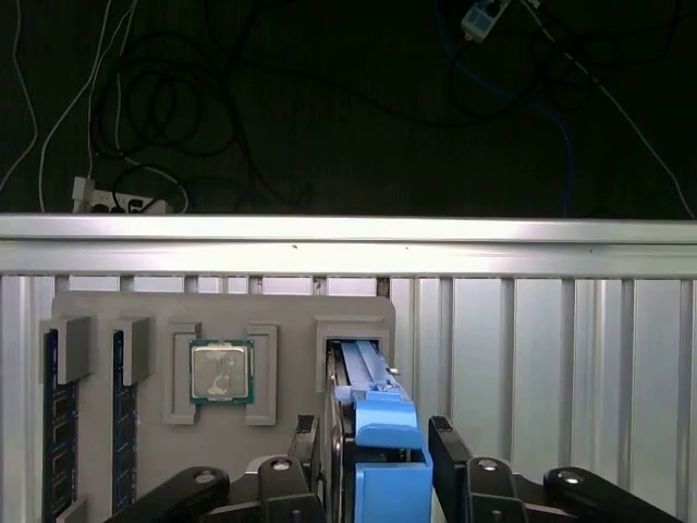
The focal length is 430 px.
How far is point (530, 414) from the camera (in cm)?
27.7
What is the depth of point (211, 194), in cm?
109.2
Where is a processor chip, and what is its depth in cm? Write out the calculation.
Pixel: (221, 362)
Edges: (221, 340), (221, 402)
Size in the image = 402 - 340 = 62 px
True size ≈ 3.6 cm
Depth = focal length * true size / size in the image = 430 * 3.6 / 62 = 25.0 cm
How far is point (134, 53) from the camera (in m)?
1.08
